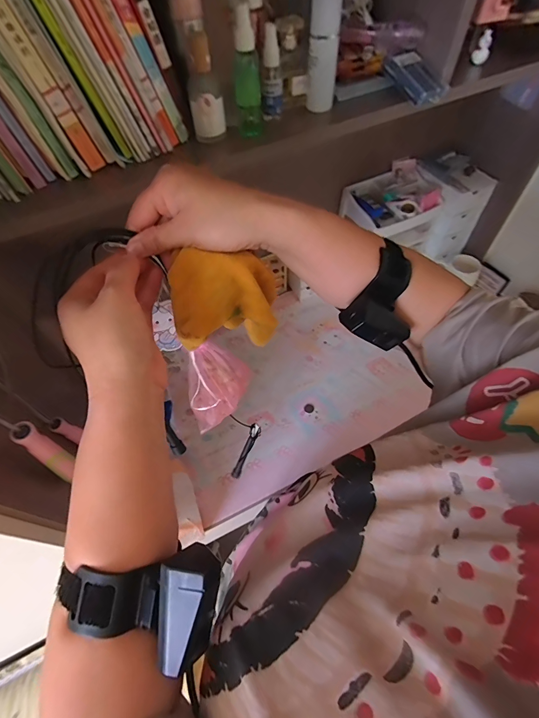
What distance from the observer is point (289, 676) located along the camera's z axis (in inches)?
6.94

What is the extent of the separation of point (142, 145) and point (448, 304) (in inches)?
16.71

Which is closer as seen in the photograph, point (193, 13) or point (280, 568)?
point (280, 568)

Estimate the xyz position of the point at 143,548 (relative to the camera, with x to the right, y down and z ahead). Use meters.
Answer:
(-0.082, 0.123, 0.214)

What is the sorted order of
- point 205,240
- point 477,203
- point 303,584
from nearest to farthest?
1. point 303,584
2. point 205,240
3. point 477,203

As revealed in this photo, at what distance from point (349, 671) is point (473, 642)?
0.06 m

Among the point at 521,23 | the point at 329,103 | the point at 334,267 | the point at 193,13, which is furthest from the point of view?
the point at 521,23

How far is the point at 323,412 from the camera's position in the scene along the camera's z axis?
81.3 centimetres

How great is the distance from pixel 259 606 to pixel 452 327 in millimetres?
289

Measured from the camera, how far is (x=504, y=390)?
10.37 inches

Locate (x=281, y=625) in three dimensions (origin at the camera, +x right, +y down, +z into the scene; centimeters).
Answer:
(0.7, 16.4, 20.3)

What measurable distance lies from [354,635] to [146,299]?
0.29 m

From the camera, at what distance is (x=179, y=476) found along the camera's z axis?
2.258 ft

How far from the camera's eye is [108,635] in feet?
0.63

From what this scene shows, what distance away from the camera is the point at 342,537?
23.8 cm

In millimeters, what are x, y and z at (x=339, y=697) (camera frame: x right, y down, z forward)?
(33, 160, 155)

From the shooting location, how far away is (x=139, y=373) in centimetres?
23.4

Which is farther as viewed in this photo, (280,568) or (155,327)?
(155,327)

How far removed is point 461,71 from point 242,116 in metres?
0.46

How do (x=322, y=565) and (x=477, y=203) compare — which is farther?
(x=477, y=203)

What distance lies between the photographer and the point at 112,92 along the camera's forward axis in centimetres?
41.3

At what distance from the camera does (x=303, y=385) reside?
85.8 centimetres

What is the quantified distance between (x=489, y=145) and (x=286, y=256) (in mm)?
1109
